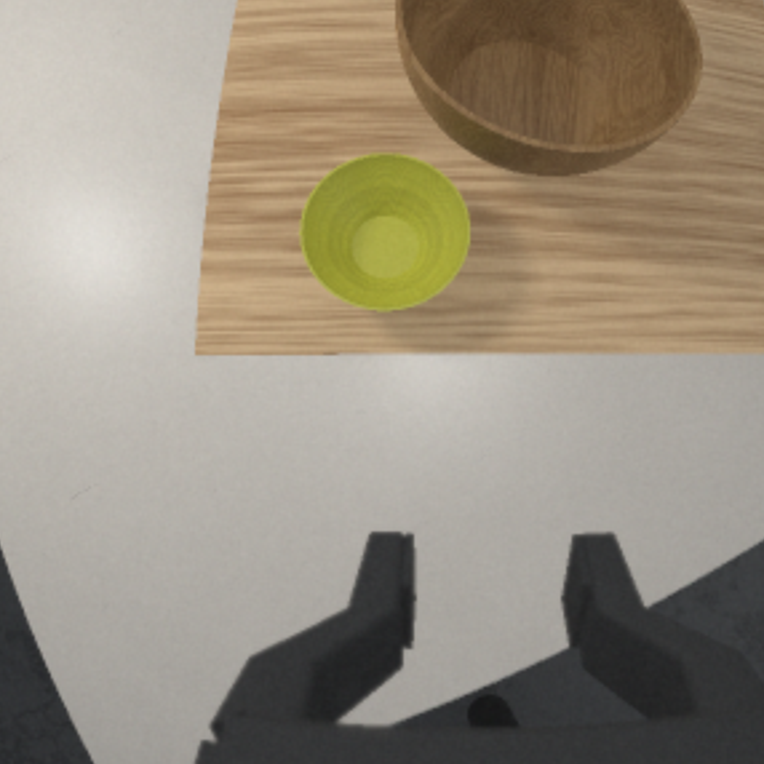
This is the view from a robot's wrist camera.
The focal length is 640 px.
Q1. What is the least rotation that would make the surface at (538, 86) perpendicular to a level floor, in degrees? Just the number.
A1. 90

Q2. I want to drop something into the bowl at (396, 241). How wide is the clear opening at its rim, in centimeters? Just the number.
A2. 9.1

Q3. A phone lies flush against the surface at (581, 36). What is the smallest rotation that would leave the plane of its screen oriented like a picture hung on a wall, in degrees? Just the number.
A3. 33

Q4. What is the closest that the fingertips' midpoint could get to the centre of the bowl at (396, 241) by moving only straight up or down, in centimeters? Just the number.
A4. 15.6

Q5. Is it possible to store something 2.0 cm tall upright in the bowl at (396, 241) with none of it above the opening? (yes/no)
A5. yes

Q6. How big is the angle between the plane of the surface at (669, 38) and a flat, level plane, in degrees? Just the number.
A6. 79

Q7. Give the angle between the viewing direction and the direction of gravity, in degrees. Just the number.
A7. 8

